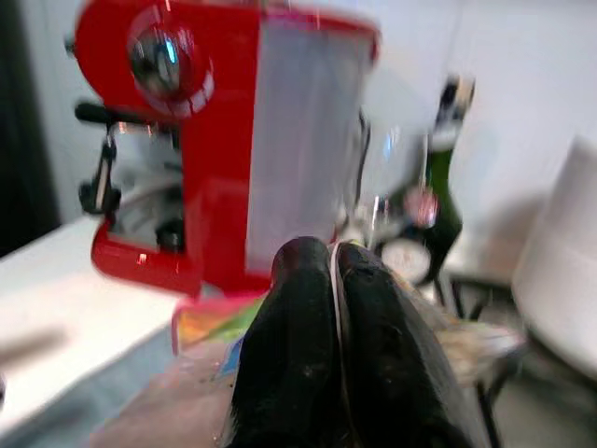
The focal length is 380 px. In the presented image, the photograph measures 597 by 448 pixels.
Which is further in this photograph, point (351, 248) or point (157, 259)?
point (157, 259)

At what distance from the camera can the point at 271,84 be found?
29.2 centimetres

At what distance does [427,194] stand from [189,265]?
0.266 meters

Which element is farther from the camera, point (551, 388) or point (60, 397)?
point (551, 388)

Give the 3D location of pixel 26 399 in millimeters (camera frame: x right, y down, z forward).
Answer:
(-196, 128, 269)

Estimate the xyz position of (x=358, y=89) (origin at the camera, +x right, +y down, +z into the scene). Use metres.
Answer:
(0.053, -0.117, 0.333)

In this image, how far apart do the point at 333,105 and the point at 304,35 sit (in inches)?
2.42

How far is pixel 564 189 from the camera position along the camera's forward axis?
12.62 inches

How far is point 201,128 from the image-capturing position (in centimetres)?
31.5

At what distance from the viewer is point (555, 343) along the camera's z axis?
0.319 metres

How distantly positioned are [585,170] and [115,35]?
1.270 ft

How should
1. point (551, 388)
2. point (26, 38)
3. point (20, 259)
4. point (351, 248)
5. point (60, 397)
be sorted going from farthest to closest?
point (26, 38) → point (20, 259) → point (551, 388) → point (60, 397) → point (351, 248)

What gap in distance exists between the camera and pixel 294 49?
0.281 metres

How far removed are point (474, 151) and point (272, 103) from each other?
11.68 inches

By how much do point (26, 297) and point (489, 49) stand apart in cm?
56.0

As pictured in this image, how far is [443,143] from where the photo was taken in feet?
1.314

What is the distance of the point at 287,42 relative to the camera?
27.9 centimetres

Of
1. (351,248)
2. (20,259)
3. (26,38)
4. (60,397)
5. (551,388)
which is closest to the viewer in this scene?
(351,248)

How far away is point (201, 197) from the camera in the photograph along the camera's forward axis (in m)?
0.345

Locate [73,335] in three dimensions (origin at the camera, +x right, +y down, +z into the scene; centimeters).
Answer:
(-19.9, 10.1, 32.8)

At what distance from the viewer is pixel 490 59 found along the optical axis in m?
0.429

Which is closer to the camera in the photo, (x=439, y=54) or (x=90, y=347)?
(x=90, y=347)

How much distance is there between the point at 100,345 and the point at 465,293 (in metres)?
0.402
